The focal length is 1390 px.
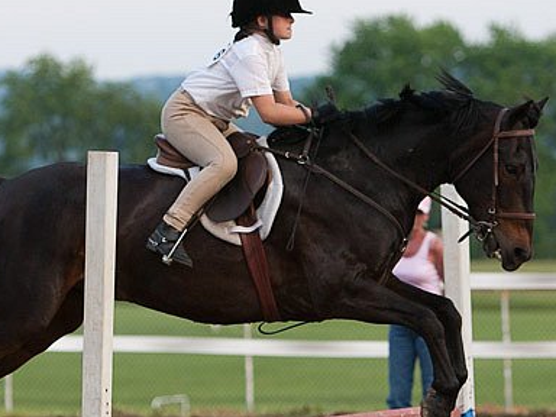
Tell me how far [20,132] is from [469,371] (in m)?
73.4

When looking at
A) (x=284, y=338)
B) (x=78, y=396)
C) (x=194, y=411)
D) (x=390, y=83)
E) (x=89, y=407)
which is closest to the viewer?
(x=89, y=407)

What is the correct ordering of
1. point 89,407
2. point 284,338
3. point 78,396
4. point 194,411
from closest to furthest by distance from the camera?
point 89,407
point 194,411
point 78,396
point 284,338

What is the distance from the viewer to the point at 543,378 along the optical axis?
1078 inches

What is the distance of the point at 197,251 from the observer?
22.1 ft

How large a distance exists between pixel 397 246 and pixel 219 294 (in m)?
0.92

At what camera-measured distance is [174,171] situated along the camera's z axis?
6922 mm

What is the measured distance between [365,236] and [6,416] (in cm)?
986

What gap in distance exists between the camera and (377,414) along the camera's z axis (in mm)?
7236

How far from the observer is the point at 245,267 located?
6.75 metres

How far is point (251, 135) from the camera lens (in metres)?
7.02

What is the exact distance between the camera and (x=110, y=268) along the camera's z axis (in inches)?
247

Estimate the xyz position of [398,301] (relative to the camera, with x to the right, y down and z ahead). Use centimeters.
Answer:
(57, 44, 657)

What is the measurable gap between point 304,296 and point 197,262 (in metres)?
0.55

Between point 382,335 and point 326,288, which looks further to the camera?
point 382,335

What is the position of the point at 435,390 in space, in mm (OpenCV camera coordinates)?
(749, 866, 6624)

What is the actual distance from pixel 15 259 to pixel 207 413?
8907 millimetres

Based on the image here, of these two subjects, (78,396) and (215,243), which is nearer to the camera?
(215,243)

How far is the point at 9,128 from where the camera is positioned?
78.6 m

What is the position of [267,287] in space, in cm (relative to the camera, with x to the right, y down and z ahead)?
(-5, 38, 678)

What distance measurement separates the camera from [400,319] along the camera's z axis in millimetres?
6551

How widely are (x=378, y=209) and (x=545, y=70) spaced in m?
73.6
